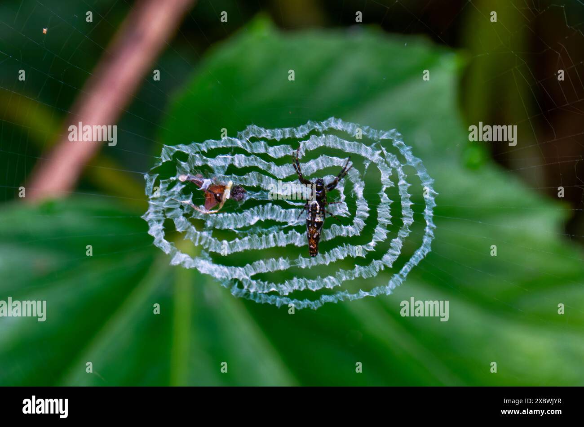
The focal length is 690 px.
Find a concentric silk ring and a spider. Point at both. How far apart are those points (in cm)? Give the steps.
Concentric silk ring: at (285, 215), depth ≈ 6.0 cm
Spider: at (316, 202), depth ≈ 6.1 cm
Offset in the image plane ≈ 0.3 cm
Depth offset = 6.1 − 6.0 = 0.1 cm
Straight-line distance = √(offset in the image plane² + depth offset²) = √(0.3² + 0.1²) = 0.3 cm
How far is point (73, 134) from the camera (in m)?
0.059
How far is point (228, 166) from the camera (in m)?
0.059
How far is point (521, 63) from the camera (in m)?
0.066
